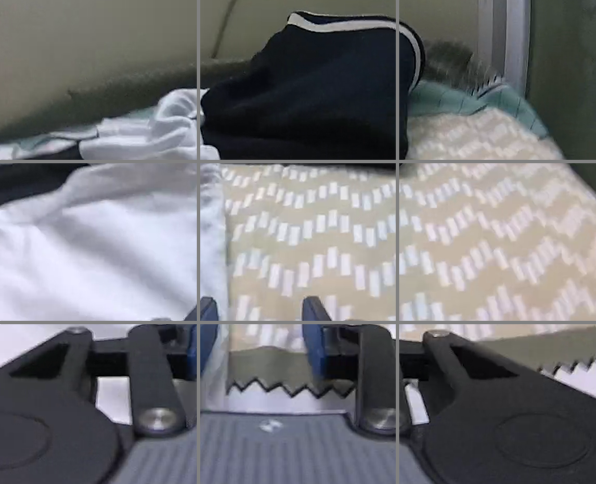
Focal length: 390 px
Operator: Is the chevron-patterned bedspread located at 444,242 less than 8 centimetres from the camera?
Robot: no
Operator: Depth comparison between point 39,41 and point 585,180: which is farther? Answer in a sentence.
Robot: Comparing point 39,41 with point 585,180, the object at greater depth is point 39,41.
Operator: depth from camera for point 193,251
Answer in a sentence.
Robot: From the viewpoint of this photo, point 193,251 is 17.1 centimetres away.
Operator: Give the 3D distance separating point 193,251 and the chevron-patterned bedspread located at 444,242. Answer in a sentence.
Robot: The actual distance between point 193,251 and the chevron-patterned bedspread located at 444,242 is close to 12.0 centimetres.
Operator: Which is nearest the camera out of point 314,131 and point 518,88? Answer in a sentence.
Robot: Of point 314,131 and point 518,88, the one in front from the camera's view is point 314,131.
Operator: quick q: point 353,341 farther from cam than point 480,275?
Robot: no
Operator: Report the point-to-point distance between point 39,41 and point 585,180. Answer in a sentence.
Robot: The Euclidean distance from point 39,41 to point 585,180 measures 69.2 centimetres.
